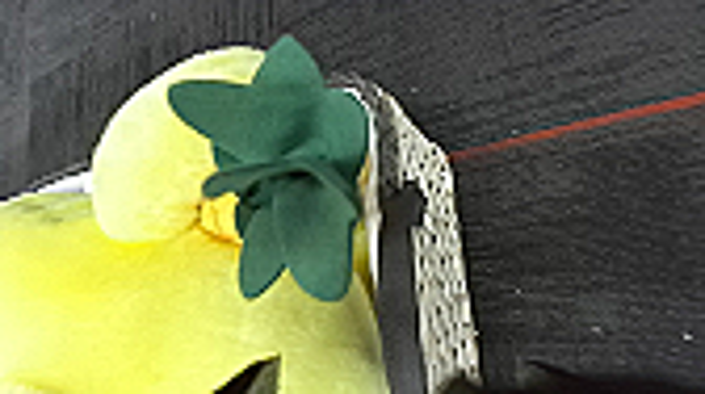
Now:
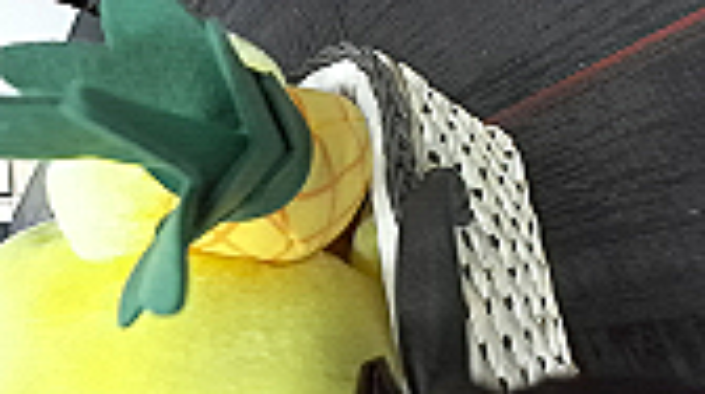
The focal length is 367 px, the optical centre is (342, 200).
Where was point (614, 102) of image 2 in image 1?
[540, 182]
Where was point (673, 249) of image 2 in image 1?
[567, 365]
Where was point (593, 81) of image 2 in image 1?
[523, 153]
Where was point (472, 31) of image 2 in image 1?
[408, 60]
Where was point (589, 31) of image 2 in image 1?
[530, 96]
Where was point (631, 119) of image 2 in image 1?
[552, 206]
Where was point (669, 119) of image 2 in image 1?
[590, 217]
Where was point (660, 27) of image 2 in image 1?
[601, 114]
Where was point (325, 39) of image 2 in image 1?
[245, 20]
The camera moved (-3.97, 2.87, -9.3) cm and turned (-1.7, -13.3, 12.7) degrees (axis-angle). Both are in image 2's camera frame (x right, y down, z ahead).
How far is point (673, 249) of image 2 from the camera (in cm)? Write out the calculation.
In image 1: (567, 365)
Lens distortion: small
Without the rotation = (567, 365) rotated by (1.7, 13.3, -12.7) degrees = (741, 311)
Disparity in x = 741 - 673 = 68 px
Pixels from centre = 741 - 342 = 399 px
Depth = (focal length × move right - pixels from centre × move ahead) / disparity = (367 × (-3.97) - 399 × (-9.3)) / 68 = (-1456.99 - (-3710.7)) / 68 = 2253.71 / 68 = 33.1 cm
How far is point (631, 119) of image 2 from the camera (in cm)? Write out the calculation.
In image 1: (552, 206)
Lens distortion: small
Without the rotation = (552, 206) rotated by (1.7, 13.3, -12.7) degrees = (679, 130)
Disparity in x = 679 - 631 = 48 px
Pixels from centre = 679 - 342 = 337 px
Depth = (focal length × move right - pixels from centre × move ahead) / disparity = (367 × (-3.97) - 337 × (-9.3)) / 48 = (-1456.99 - (-3134.1)) / 48 = 1677.11 / 48 = 34.9 cm
